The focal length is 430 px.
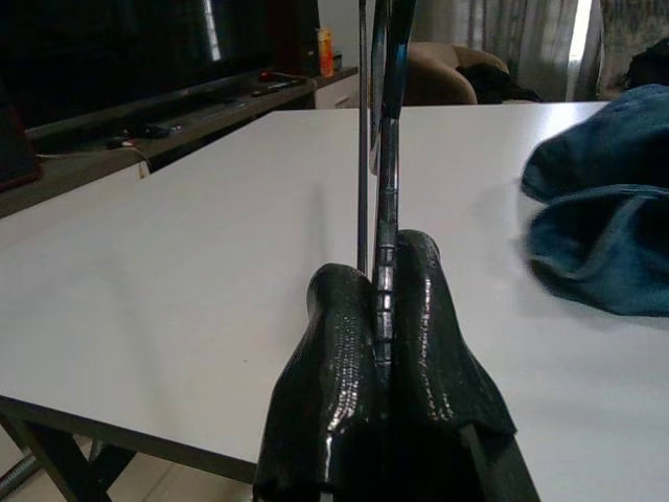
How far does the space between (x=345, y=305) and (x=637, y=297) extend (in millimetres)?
225

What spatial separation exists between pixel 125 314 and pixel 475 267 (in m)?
0.238

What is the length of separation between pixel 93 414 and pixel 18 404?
0.052m

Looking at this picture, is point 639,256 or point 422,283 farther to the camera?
point 639,256

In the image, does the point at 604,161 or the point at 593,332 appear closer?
the point at 593,332

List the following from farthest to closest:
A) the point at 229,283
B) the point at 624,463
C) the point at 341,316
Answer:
the point at 229,283
the point at 624,463
the point at 341,316

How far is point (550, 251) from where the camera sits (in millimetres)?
278

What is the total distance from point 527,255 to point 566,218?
36 millimetres

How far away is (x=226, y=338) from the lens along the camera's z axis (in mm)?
255

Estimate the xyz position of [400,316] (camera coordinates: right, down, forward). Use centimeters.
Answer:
(1.1, 1.1, 7.2)

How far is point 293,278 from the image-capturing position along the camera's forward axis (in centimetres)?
30.6

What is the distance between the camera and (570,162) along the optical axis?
0.355 m

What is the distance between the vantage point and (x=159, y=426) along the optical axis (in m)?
0.203

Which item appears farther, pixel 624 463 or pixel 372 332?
pixel 624 463

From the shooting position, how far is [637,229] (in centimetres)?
24.4

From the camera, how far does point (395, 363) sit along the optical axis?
0.219 ft

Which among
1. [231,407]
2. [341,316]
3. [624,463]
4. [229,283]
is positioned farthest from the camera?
[229,283]

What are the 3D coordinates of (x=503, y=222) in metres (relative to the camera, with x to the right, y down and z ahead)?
(0.137, -0.022, 0.352)

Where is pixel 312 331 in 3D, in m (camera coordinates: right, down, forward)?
(-0.004, 0.014, 0.071)

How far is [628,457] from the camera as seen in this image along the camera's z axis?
163 mm

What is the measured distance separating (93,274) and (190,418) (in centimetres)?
19.8

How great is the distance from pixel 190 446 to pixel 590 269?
0.227m

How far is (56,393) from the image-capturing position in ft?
0.749
